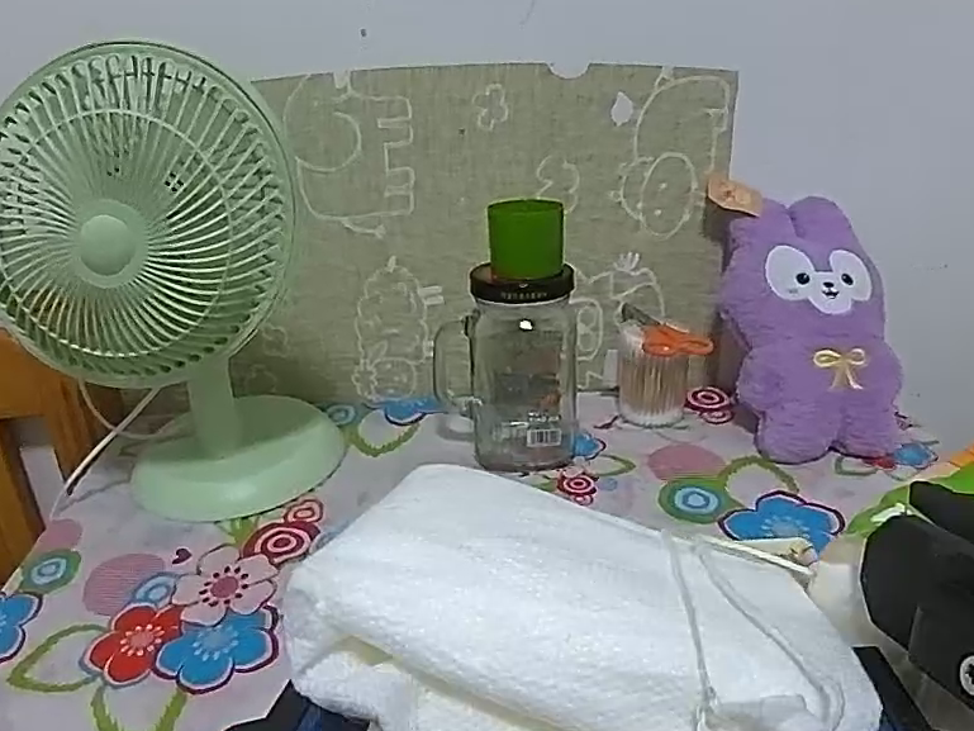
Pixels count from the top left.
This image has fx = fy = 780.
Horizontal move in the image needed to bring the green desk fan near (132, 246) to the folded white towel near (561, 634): right.
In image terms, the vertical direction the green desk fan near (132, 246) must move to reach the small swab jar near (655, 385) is down.
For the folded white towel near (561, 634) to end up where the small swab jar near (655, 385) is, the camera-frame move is 5 cm to the right, 7 cm up and 52 cm forward.
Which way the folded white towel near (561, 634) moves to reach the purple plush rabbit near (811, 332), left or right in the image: right.
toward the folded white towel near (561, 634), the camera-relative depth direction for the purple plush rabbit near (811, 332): closer
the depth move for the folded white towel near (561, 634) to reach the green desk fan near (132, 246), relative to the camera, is farther
